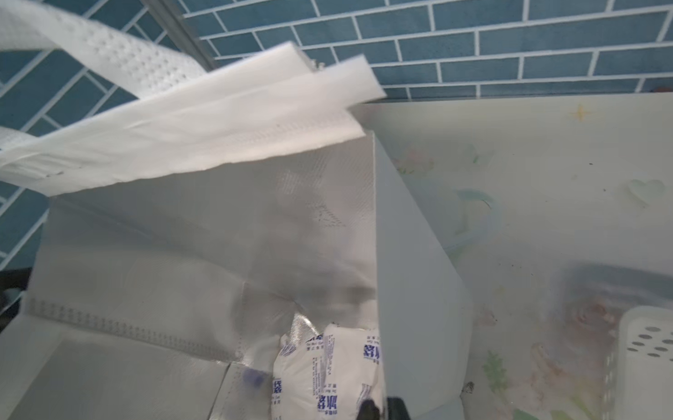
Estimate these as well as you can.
Input: Verify: the point at (310, 13) has smaller depth from the camera than the ice pack seen at (316, 387).
Output: no
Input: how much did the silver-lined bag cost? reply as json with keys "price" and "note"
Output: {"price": null, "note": "can't tell the price from a photo"}
Input: If I'm looking through this camera, how far away is the point at (393, 7)? Give it in cm. Answer in a sentence.
Output: Its depth is about 48.3 cm.
Input: camera to the point at (602, 272) distance pls
Give it in cm. Tell me briefly.
Output: Looks like 29.1 cm.
Input: How far would I have to move to get from the point at (42, 249) to the ice pack seen at (316, 387) in a straight line? Give it in cm. Answer in a sentence.
Output: The distance is about 24.4 cm.
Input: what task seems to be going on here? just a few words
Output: packing or unpacking an insulated bag
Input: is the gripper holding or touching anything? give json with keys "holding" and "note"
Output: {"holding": null, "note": "can't tell for sure, the dark tips at the bottom edge are by the bag's side and the white packets, but no clear grip is visible"}
